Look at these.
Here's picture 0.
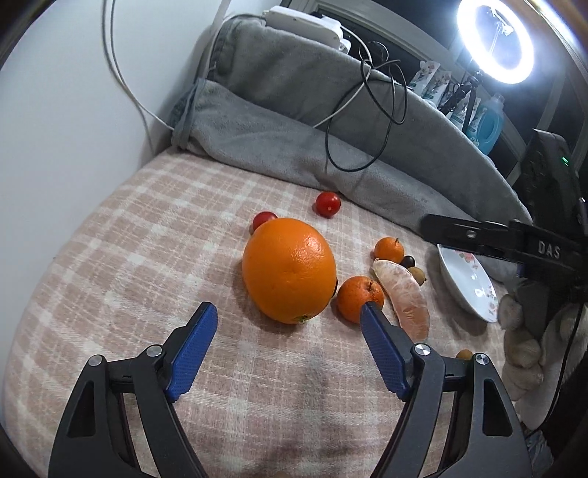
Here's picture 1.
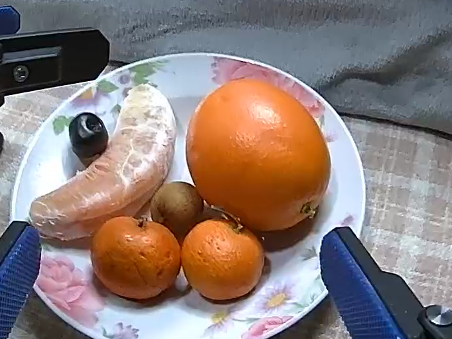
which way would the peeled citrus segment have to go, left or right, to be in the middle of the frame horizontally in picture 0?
Left

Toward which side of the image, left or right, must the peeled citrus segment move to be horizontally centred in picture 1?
Right

